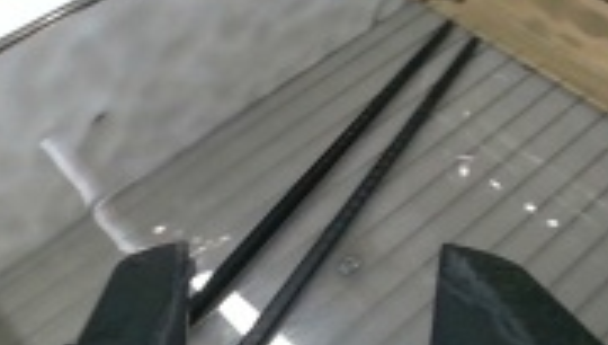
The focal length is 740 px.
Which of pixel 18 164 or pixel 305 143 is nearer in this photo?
pixel 18 164

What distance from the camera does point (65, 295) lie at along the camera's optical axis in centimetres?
22.1

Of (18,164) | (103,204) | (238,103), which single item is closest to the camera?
(18,164)

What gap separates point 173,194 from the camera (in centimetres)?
24.6

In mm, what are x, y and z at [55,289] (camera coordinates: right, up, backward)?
(-78, -36, -223)

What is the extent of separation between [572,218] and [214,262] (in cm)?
11.5

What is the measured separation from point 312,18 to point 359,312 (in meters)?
0.11

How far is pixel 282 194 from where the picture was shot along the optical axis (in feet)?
0.81

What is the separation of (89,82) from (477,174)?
13.0 cm

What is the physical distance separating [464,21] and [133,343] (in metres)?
0.25

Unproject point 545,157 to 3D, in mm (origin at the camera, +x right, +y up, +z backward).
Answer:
(81, 4, -258)

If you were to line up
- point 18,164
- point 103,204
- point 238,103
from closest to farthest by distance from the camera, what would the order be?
point 18,164
point 103,204
point 238,103

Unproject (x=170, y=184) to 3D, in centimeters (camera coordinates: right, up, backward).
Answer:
(-4.6, -0.4, -24.9)

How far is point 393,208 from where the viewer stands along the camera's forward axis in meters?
0.24

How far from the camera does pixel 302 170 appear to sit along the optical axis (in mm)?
253

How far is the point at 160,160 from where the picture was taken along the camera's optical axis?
0.25 metres

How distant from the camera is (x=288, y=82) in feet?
0.91

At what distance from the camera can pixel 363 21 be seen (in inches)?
11.58

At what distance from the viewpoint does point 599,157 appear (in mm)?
258

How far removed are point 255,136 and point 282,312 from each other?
0.07 metres

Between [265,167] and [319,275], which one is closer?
[319,275]

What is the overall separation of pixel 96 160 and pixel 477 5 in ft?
0.53
